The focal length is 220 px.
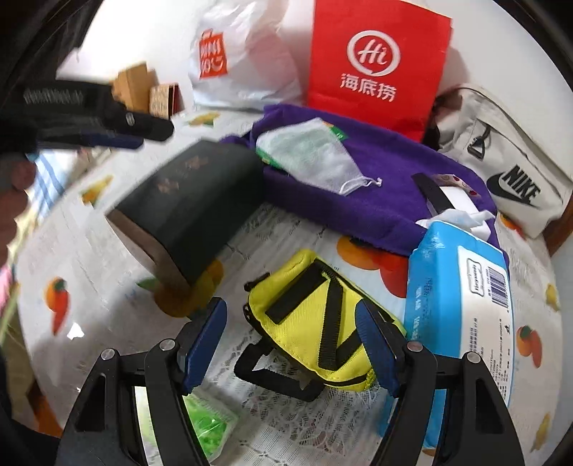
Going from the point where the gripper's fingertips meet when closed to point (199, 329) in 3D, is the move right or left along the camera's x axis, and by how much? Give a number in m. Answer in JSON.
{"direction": "left", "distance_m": 0.039}

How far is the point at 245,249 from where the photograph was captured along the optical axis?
18.7 centimetres

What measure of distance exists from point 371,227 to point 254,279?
106 mm

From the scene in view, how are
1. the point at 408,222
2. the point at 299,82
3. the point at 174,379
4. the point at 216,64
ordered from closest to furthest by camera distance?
1. the point at 174,379
2. the point at 408,222
3. the point at 216,64
4. the point at 299,82

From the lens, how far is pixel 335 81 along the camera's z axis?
0.303 metres

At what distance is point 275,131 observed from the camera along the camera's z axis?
0.730ft

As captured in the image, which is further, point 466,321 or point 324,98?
point 324,98

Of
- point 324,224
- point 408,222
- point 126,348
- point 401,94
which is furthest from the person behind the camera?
point 401,94

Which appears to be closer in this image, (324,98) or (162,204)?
(162,204)

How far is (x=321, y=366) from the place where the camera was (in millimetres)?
113

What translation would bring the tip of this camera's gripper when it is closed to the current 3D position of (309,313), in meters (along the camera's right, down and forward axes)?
(0.011, 0.007, 0.004)

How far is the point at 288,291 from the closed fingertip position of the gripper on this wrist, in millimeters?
11

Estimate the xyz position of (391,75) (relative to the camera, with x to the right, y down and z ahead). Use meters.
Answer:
(0.158, -0.266, 0.246)

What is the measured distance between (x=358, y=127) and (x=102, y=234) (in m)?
0.381

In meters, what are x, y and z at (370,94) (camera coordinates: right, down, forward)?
(0.132, -0.250, 0.290)

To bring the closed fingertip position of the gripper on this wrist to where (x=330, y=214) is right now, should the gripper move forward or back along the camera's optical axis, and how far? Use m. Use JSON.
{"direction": "forward", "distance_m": 0.058}

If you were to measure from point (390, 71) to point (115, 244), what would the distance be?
1.442 ft

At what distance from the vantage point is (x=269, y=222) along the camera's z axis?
20.6 centimetres

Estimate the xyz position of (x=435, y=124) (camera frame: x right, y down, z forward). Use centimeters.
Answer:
(25.6, -21.0, 28.6)

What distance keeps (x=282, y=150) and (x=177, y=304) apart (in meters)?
0.177

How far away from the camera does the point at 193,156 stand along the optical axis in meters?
0.164

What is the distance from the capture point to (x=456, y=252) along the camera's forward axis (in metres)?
0.123

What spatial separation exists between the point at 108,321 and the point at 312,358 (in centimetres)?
16.7

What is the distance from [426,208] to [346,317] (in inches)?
7.04

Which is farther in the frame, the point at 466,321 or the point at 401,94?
the point at 401,94

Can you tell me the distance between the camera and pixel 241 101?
348 millimetres

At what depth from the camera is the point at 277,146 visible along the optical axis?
0.216 metres
